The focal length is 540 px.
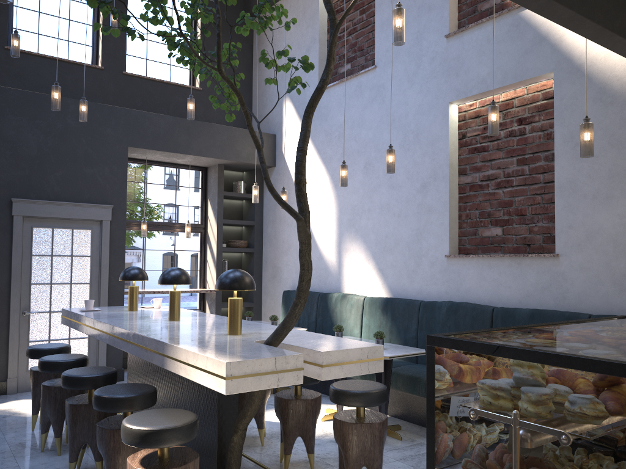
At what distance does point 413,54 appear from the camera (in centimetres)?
607

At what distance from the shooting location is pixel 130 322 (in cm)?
407

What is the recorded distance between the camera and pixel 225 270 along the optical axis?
8264 mm

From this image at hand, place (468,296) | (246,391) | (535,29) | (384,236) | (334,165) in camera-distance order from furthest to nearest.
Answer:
(334,165) → (384,236) → (468,296) → (535,29) → (246,391)

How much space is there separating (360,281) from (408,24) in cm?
304

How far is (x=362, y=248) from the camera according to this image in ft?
21.8

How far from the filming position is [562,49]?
15.3ft

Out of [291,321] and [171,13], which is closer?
[291,321]

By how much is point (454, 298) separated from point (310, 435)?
2.31 meters

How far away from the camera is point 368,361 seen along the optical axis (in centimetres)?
299

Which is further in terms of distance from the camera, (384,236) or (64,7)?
(64,7)

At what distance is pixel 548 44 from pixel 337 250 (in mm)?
3423

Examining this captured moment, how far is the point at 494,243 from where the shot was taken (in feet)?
17.4

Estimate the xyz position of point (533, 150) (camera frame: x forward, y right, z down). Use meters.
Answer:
(5.00, 2.04, -0.82)

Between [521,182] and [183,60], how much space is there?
3.38m

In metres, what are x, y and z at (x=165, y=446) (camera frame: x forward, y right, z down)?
(2.52, -0.69, 0.96)

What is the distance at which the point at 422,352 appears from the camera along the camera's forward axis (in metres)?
4.72

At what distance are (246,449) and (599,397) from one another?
12.1ft

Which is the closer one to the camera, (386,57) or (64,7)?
(386,57)

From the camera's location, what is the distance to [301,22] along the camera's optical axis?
7.90 m

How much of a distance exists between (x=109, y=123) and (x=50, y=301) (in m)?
2.32

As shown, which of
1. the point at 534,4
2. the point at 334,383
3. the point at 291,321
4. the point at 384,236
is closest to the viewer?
the point at 534,4

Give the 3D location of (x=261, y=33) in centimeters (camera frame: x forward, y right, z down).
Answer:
(883, -83, -335)
